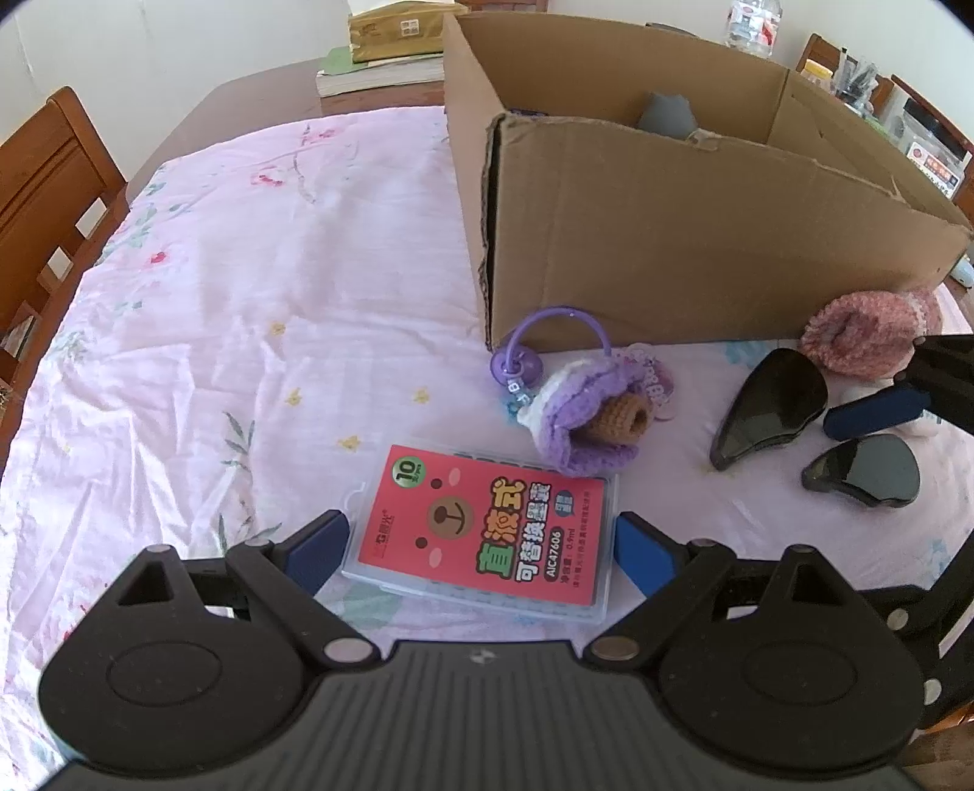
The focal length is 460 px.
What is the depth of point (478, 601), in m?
0.13
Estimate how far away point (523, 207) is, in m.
0.12
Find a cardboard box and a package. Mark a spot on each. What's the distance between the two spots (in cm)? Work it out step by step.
Cardboard box: pixel (728, 237), depth ≈ 13.7 cm
Package: pixel (485, 531), depth ≈ 14.0 cm
Gap across the image ≈ 13.2 cm
Depth gap = 14.0 - 13.7 = 0.3 cm
Total distance = √(gap across the image² + depth gap²) = √(13.2² + 0.3²) = 13.2 cm
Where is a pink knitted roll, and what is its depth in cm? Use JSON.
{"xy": [864, 333], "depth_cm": 15.6}
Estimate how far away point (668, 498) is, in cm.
16.0
